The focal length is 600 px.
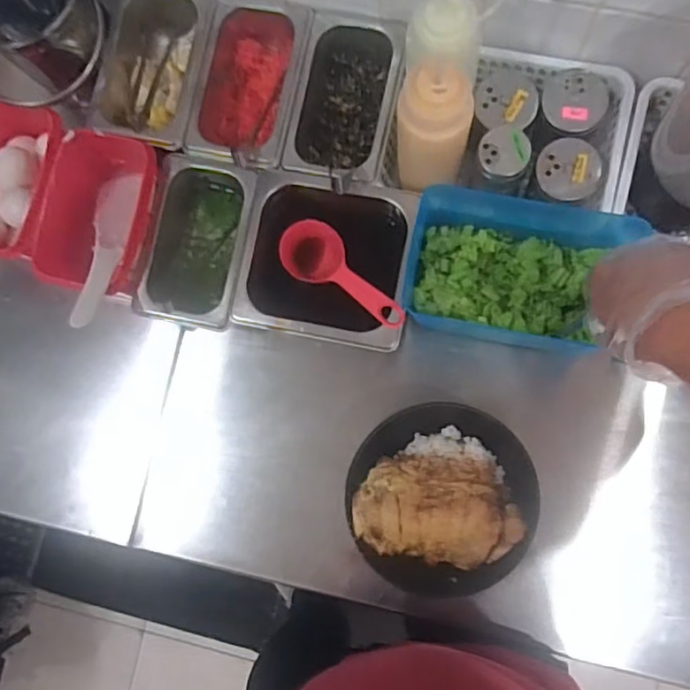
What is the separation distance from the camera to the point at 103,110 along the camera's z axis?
0.691 meters

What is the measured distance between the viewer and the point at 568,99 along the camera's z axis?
1.958 ft

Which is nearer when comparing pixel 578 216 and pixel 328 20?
pixel 578 216

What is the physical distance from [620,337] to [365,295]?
0.845ft

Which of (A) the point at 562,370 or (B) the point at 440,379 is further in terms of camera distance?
(A) the point at 562,370

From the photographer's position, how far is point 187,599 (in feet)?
4.697

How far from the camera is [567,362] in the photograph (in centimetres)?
87.3

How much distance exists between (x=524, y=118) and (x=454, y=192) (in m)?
0.105

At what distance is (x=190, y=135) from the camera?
2.148 feet

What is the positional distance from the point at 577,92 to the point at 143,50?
1.523ft

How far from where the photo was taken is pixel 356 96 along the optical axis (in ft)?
2.278

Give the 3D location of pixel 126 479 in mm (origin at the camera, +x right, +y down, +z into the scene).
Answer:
(-251, 157, 690)

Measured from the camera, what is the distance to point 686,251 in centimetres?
42.6

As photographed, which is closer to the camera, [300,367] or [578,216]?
[578,216]

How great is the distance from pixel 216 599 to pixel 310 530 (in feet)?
3.062

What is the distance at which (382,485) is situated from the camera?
0.574 m

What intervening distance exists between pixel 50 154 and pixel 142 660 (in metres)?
1.233

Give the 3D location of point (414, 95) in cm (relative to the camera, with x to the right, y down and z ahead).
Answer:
(5.9, -20.3, 51.4)

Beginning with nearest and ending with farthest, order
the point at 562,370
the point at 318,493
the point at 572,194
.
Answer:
the point at 572,194 < the point at 318,493 < the point at 562,370

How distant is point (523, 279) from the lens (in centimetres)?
62.8

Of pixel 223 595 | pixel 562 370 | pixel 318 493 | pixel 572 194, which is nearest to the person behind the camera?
pixel 572 194

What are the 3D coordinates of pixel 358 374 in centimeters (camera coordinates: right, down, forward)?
(1.7, 3.5, 66.7)

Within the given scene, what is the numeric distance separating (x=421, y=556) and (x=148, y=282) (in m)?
0.402
